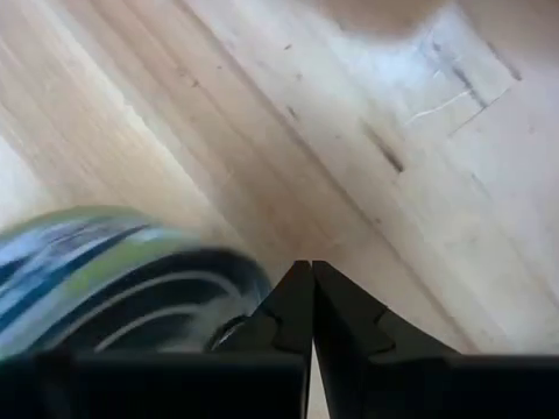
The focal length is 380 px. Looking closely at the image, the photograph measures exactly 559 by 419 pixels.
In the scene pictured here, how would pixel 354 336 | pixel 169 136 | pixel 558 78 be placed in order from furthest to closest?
pixel 169 136 → pixel 558 78 → pixel 354 336

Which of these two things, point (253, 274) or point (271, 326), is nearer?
point (271, 326)

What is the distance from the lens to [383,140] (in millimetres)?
106

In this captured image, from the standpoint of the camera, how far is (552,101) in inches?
3.79

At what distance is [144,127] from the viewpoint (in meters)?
0.12

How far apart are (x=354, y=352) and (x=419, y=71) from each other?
0.07 m

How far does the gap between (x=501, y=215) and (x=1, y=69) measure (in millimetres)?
162

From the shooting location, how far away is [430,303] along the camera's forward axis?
0.11 metres

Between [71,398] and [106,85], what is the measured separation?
10.6 centimetres

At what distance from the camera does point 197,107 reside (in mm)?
114

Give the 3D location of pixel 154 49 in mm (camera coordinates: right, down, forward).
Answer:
(-38, -48, 113)

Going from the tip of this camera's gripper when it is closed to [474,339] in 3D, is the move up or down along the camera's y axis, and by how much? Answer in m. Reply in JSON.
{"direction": "down", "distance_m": 0.020}

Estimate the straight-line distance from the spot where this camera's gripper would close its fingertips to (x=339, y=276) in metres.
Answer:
0.02

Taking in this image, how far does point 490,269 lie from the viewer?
10.8 centimetres

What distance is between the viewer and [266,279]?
12.1 cm

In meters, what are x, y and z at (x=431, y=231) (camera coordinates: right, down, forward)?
(0.043, 0.006, 0.108)

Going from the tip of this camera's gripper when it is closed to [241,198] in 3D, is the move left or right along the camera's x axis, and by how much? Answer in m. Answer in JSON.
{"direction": "left", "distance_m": 0.021}

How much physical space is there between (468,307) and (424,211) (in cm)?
3.2

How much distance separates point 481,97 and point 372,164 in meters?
0.03

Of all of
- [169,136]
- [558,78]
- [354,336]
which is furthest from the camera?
[169,136]

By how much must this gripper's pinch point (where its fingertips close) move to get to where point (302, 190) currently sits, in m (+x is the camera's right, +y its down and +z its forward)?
(-0.002, -0.025, 0.004)

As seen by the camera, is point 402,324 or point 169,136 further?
point 169,136

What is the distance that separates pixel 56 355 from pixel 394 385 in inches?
1.57

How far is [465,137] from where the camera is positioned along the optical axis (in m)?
0.10

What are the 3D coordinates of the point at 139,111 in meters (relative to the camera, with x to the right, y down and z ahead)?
(-0.044, -0.031, 0.117)

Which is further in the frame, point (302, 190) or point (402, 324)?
point (302, 190)

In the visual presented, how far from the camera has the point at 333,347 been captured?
78mm
